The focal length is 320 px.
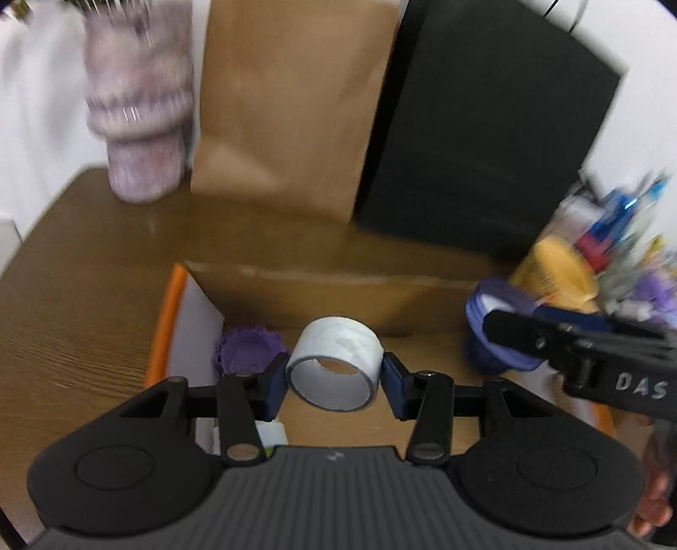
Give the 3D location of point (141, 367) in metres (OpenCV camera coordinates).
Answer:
(-0.151, 0.066, 0.205)

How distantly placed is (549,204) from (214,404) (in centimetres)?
41.6

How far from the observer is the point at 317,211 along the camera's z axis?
1.206ft

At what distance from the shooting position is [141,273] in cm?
26.0

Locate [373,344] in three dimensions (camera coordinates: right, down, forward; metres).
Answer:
(0.017, 0.028, 0.140)

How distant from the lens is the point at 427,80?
0.790 feet

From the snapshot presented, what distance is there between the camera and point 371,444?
20.9 centimetres

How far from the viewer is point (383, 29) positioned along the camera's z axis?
0.772 ft

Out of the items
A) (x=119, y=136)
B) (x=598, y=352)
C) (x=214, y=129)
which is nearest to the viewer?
(x=598, y=352)

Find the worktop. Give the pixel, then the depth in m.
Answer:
(76, 296), 0.223 m

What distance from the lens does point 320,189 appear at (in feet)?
1.148

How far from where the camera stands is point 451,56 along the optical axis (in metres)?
0.220

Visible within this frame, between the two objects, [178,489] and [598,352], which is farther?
[598,352]

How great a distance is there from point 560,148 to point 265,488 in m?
0.400

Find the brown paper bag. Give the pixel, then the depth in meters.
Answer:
(292, 97), 0.286 meters

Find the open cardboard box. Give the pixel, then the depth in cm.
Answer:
(339, 292), 23.4 cm

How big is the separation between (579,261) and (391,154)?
0.903 ft

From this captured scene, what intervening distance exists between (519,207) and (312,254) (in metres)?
0.260

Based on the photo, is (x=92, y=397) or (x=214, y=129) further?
(x=214, y=129)

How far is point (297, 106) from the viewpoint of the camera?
292 millimetres

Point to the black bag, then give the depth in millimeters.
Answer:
(487, 127), 269 millimeters
